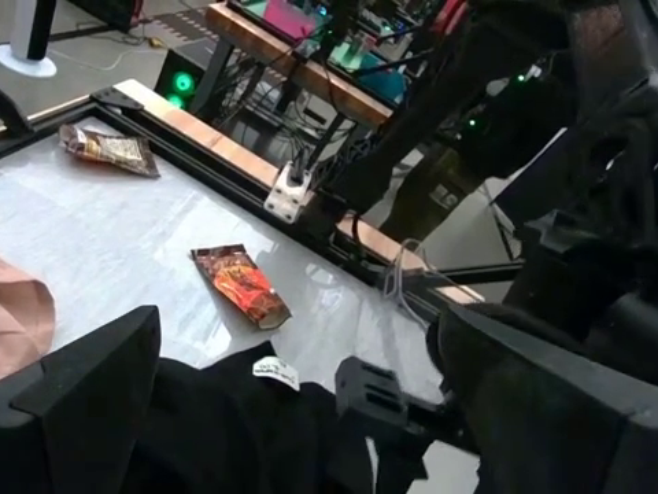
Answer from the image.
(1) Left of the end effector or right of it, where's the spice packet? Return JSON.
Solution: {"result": "left"}
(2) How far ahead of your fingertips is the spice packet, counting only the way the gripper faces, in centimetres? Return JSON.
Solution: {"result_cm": 38}
